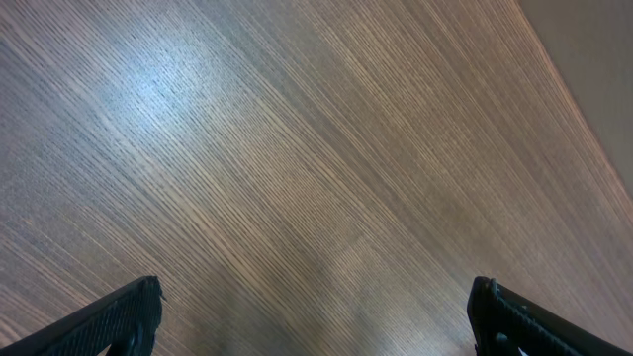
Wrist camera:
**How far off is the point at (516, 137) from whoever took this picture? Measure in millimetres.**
331

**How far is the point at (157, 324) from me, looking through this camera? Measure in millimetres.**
95

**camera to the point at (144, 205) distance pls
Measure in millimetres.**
234

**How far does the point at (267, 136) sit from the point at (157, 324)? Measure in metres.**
0.181

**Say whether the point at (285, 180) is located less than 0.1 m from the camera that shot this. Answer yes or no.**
No.

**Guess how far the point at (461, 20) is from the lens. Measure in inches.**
12.3

